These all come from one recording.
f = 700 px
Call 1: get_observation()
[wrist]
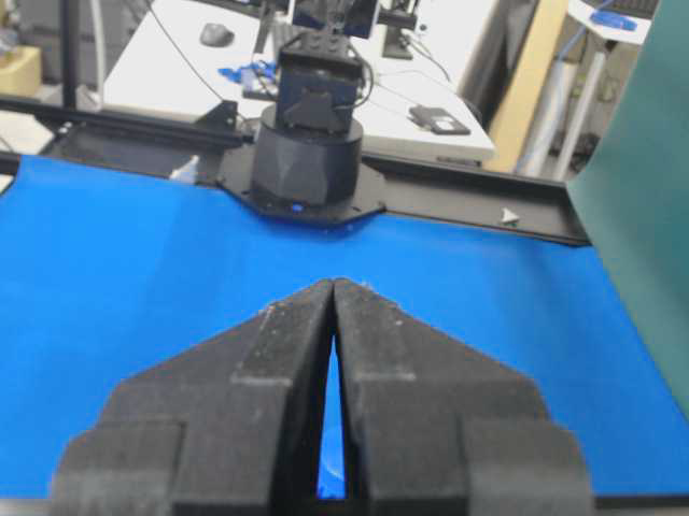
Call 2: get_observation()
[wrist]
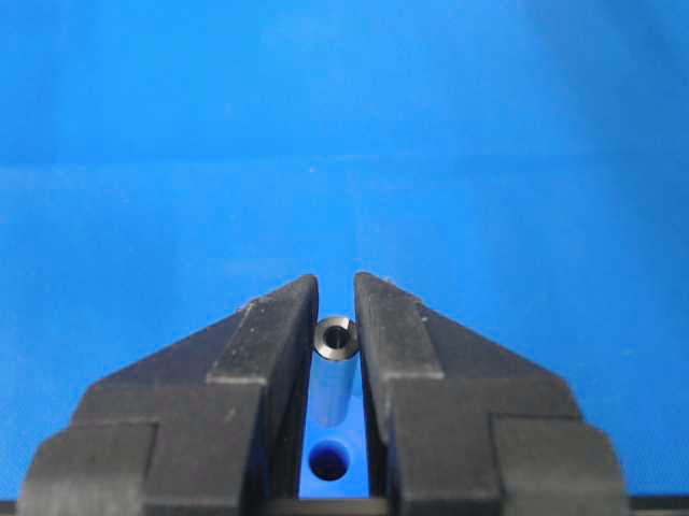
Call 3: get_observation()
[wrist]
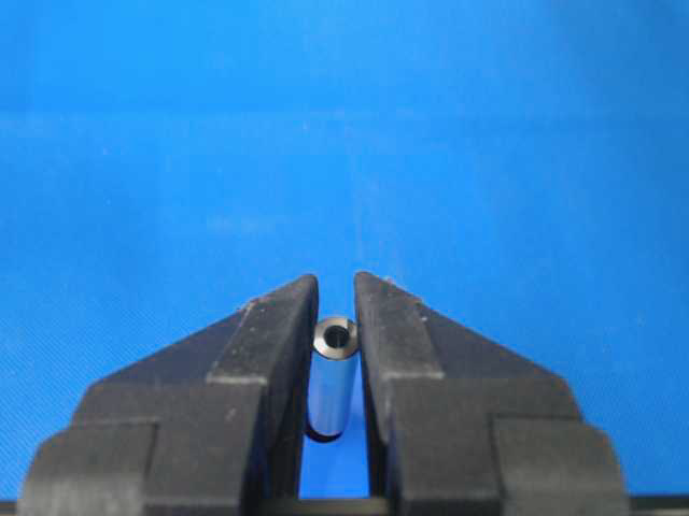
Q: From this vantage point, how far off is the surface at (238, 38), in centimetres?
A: 36.1 cm
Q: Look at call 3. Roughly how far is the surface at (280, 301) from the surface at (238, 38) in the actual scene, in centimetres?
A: 26.9 cm
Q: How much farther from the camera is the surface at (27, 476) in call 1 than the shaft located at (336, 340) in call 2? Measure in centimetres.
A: 28.1 cm
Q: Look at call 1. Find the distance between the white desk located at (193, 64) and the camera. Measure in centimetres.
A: 127.0 cm
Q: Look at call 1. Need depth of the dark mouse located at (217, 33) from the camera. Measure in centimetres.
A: 141.0 cm
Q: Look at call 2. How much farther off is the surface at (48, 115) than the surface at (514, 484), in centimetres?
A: 29.5 cm
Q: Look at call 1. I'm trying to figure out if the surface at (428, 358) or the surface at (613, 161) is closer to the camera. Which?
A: The surface at (428, 358)
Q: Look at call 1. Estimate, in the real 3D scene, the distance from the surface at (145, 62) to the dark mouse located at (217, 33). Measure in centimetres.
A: 22.5 cm
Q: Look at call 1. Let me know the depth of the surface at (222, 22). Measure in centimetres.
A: 157.5 cm
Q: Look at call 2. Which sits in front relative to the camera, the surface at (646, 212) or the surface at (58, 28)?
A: The surface at (646, 212)
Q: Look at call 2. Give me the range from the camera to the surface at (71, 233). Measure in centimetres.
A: 32.1 cm
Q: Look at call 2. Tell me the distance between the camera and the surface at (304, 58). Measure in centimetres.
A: 39.6 cm
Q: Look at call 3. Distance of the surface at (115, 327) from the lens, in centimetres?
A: 26.0 cm
